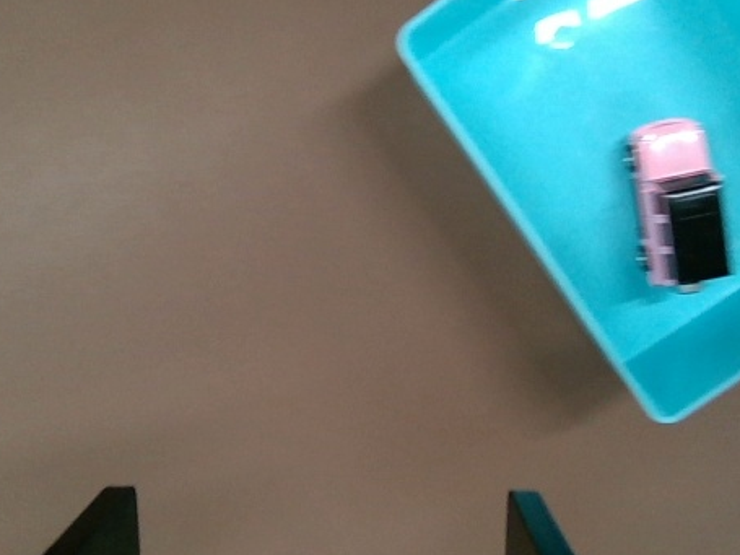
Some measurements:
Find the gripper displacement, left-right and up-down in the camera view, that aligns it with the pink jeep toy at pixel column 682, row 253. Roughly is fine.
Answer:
Slide 242 millimeters right and 42 millimeters up.
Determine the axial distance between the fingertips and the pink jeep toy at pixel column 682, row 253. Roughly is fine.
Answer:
298 millimeters forward.
